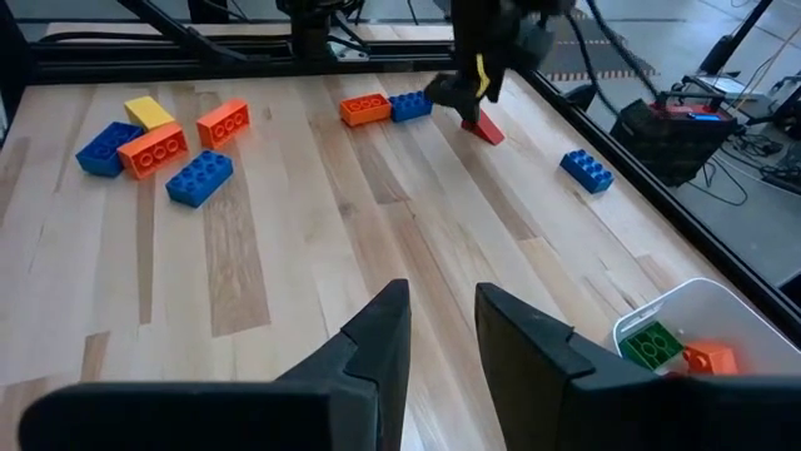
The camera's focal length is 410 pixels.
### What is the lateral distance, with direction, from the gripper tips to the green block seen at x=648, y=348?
right: 8 in

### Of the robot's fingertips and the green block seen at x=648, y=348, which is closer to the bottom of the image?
the green block seen at x=648, y=348

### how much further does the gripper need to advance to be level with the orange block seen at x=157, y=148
13 in

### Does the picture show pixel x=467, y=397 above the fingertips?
no

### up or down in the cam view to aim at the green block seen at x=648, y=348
down

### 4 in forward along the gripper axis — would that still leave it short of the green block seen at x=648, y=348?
yes

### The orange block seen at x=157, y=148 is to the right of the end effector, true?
no

